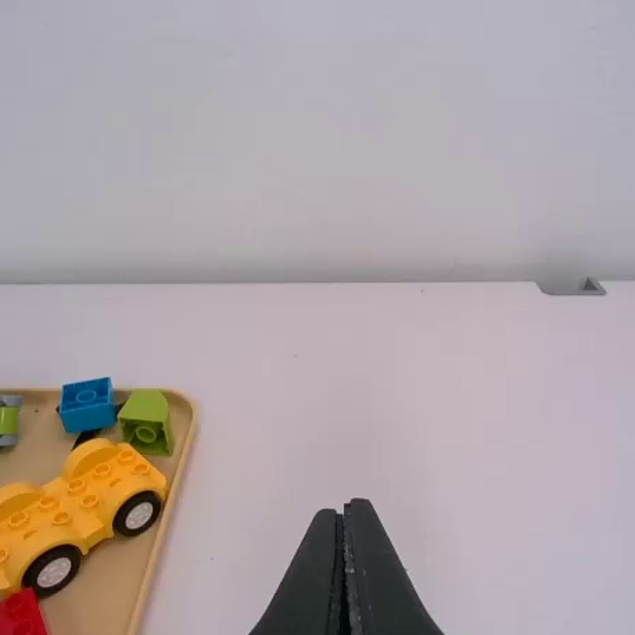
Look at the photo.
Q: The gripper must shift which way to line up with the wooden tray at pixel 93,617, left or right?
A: left
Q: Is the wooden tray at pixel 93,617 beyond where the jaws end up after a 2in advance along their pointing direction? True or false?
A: True.
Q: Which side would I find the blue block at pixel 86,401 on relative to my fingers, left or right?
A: Left!
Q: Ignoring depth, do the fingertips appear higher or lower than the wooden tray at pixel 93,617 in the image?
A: In the image, the fingertips appear higher than the wooden tray at pixel 93,617.
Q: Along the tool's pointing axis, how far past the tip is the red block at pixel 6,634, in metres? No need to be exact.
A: Something like 0.09m.
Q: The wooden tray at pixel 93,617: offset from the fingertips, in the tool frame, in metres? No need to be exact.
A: The gripper should go 0.12m to the left, 0.17m down and 0.11m forward.
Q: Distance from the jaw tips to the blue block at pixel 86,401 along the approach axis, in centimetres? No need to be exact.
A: 24cm forward.
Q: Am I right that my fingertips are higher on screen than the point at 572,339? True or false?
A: False.
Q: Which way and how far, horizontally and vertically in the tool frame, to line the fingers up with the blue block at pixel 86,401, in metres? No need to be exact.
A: To center the blue block at pixel 86,401 on the tool axis, the gripper moves 0.17m to the left and 0.12m down.
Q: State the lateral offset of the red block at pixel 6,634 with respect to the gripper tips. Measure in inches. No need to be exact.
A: Roughly 6in to the left.
